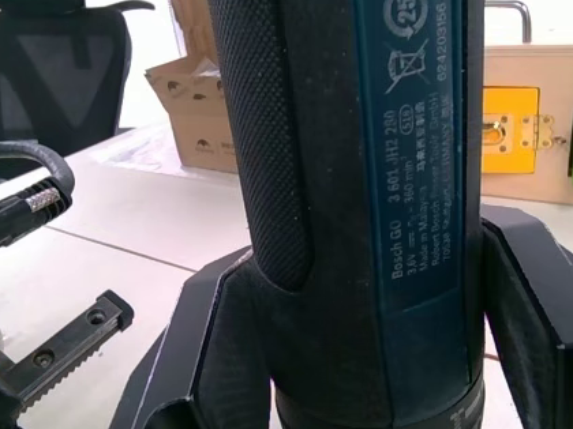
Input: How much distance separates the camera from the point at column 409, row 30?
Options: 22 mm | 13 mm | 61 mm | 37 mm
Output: 61 mm
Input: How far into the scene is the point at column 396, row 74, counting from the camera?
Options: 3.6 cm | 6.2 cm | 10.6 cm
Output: 6.2 cm
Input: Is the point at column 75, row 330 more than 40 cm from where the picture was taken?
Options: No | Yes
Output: No
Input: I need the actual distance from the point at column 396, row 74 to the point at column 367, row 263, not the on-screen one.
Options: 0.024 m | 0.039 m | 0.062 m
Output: 0.024 m
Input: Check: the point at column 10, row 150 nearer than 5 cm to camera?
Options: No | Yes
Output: No
